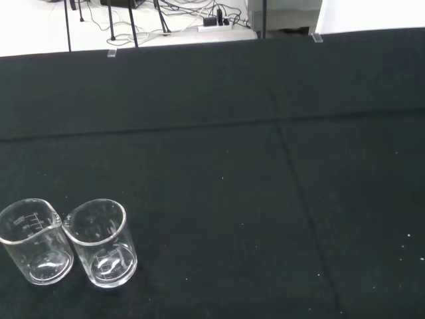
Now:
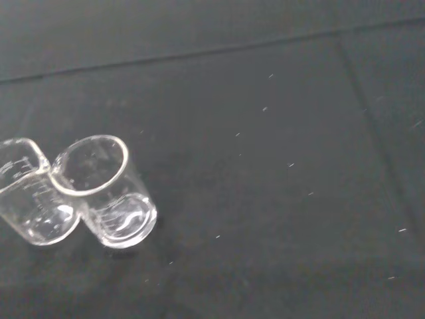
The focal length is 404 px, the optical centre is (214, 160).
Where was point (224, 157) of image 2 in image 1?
[191, 216]
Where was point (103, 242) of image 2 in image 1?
[94, 283]
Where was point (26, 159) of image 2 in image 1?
[35, 214]
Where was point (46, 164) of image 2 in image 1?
[58, 219]
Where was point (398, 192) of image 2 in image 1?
[317, 247]
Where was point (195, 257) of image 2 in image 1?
[169, 295]
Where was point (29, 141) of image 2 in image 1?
[43, 201]
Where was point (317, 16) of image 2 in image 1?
[262, 105]
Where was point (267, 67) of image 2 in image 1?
[225, 144]
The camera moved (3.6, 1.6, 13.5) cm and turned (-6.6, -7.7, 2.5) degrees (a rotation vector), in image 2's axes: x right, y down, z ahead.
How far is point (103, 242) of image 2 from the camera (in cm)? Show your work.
Same point in image 1: (94, 283)
Lens distortion: small
Without the rotation = (94, 283) rotated by (6.6, 7.7, -2.5) degrees = (158, 235)
Disparity in x = 158 - 103 = 55 px
Pixels from centre = 158 - 214 = -56 px
Depth = (focal length · move right - pixels from centre · move ahead) / disparity = (404 · 3.6 - (-56) · 13.5) / 55 = (1454.4 - (-756)) / 55 = 2210.4 / 55 = 40.2 cm
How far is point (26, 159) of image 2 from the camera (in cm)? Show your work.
Same point in image 1: (35, 214)
Lens distortion: small
Without the rotation = (35, 214) rotated by (6.6, 7.7, -2.5) degrees = (99, 172)
Disparity in x = 99 - 26 = 73 px
Pixels from centre = 99 - 214 = -115 px
Depth = (focal length · move right - pixels from centre · move ahead) / disparity = (404 · 3.6 - (-115) · 13.5) / 73 = (1454.4 - (-1552.5)) / 73 = 3006.9 / 73 = 41.2 cm
